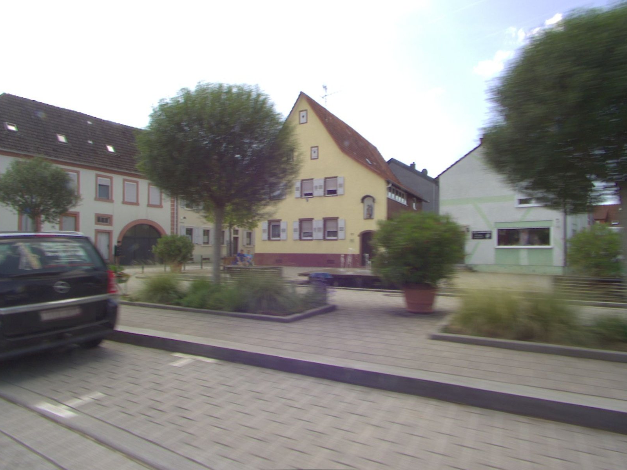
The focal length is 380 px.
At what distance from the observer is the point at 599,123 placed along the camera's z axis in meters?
4.46

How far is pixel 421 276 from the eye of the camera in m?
7.51

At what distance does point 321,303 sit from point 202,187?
11.2ft

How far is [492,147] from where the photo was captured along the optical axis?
18.6 feet

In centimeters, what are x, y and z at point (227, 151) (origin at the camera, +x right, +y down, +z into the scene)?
(-170, -157, 757)

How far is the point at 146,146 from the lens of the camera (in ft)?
25.5

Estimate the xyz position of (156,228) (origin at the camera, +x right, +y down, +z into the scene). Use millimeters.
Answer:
(-12931, -535, 31598)

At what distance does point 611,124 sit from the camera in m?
4.36

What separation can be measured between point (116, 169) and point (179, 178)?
959 inches

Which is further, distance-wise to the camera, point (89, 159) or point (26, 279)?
point (89, 159)

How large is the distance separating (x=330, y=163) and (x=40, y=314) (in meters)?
24.9

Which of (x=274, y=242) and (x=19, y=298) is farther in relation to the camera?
(x=274, y=242)

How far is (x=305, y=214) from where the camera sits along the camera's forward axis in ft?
94.6

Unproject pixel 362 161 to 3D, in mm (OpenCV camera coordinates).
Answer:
(3582, -5178, 28477)

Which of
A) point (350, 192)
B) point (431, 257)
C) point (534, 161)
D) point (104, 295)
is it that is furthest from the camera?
point (350, 192)

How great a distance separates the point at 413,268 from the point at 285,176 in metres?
3.26

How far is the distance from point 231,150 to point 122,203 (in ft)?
83.7

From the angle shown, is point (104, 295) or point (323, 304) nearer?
point (104, 295)

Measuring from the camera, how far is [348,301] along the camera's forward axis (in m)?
9.58

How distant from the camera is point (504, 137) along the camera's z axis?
219 inches

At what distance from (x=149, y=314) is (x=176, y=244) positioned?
14980 millimetres

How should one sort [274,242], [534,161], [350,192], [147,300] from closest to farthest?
1. [534,161]
2. [147,300]
3. [350,192]
4. [274,242]

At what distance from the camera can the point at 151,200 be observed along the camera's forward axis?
3105cm
